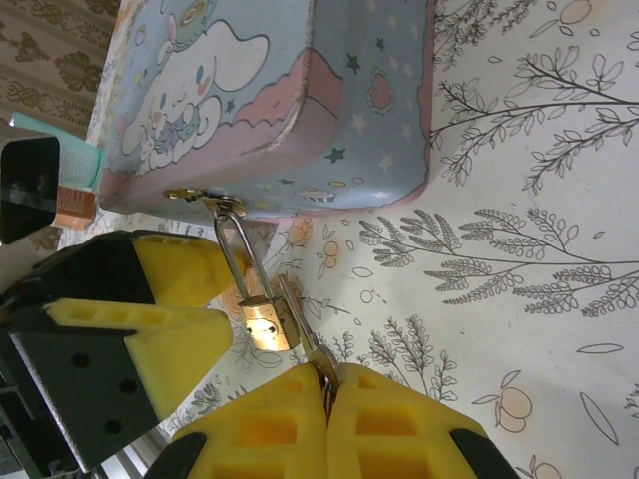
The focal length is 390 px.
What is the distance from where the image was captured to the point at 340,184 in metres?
0.14

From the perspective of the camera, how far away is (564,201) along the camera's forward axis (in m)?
0.12

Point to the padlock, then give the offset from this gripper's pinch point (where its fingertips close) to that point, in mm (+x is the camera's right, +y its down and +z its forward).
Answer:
[268,324], offset (-27, 5, 91)

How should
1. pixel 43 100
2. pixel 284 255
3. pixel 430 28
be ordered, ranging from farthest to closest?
pixel 43 100
pixel 284 255
pixel 430 28

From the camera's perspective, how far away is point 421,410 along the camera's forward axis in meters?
0.07

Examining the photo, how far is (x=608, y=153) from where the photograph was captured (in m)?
0.12

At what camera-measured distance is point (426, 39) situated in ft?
0.55

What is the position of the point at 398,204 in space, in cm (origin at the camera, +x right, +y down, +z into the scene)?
(3.2, -1.5, 16.4)

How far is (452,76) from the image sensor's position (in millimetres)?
161

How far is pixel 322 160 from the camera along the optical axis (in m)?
0.13

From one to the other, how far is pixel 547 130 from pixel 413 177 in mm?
48

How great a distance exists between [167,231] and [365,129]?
0.25 m

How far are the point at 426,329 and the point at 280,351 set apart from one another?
0.09 m

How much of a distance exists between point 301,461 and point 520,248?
4.15 inches

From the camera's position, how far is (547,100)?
0.13m

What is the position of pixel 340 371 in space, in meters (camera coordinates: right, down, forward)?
(0.004, 0.030, 0.087)

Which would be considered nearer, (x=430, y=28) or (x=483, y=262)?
(x=483, y=262)

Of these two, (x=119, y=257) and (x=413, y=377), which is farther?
(x=119, y=257)

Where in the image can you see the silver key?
(306, 329)
